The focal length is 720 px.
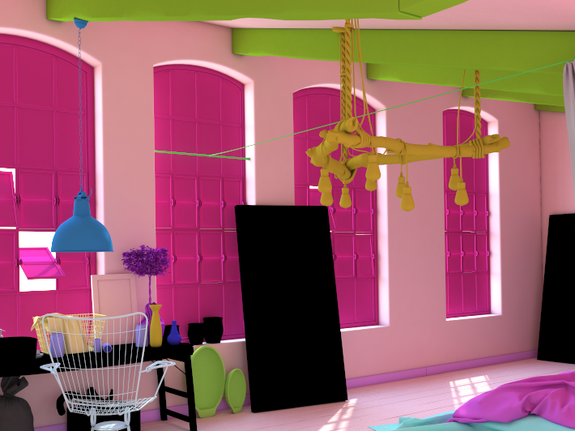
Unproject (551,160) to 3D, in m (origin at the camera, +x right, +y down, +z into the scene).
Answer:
(4.09, -0.85, 11.14)

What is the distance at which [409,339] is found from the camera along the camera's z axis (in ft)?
30.7

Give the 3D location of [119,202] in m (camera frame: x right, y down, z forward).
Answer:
(-1.64, -0.13, 7.04)

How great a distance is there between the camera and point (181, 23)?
24.8 ft

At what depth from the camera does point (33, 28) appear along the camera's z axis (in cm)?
664

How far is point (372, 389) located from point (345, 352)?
0.55 metres

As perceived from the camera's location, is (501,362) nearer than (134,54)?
No

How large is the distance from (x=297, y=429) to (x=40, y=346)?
2.46 meters

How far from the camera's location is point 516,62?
5.00 metres

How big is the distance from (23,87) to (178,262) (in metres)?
2.31

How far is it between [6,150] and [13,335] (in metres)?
1.71

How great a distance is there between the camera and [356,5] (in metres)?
3.30

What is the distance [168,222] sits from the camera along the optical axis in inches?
299

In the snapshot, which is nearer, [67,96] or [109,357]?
[109,357]

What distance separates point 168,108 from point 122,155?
0.86 m

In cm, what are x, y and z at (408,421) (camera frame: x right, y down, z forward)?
(113, 193, 664)

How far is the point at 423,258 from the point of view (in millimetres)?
9608

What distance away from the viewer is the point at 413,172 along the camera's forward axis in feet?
31.4

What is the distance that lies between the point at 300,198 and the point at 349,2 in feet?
17.7

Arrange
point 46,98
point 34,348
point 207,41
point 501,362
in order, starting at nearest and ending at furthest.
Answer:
1. point 34,348
2. point 46,98
3. point 207,41
4. point 501,362

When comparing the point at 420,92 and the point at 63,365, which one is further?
the point at 420,92

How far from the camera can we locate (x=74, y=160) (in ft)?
23.1

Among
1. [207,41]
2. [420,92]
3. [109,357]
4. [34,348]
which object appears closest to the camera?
[34,348]
